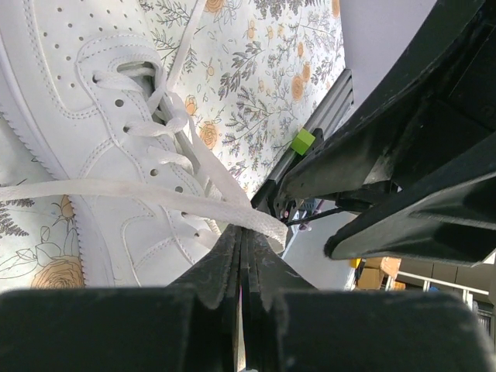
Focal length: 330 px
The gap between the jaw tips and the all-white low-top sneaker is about 9.6 cm.
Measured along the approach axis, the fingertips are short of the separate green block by 30.7 cm.
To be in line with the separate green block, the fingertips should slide 8.5 cm right.
